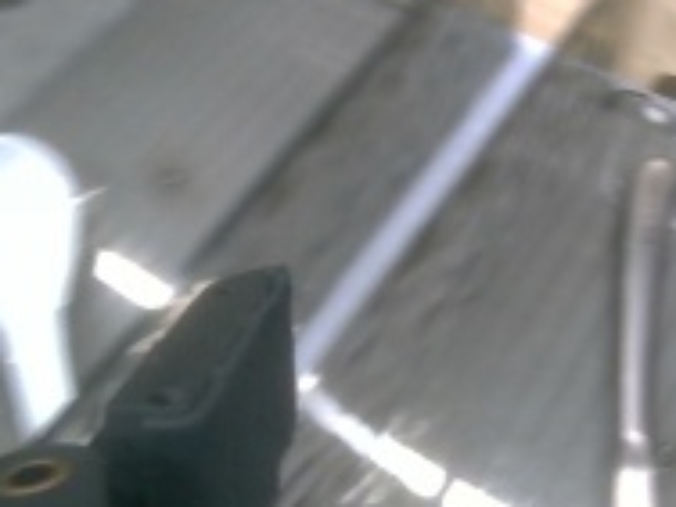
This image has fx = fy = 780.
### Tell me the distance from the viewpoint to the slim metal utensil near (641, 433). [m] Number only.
0.223

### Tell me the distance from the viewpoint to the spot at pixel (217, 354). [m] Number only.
0.081

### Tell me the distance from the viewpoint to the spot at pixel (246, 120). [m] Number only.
0.302

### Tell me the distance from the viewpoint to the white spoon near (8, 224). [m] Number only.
0.268

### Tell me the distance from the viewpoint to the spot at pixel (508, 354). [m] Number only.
0.242

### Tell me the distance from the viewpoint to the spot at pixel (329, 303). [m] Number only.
0.258

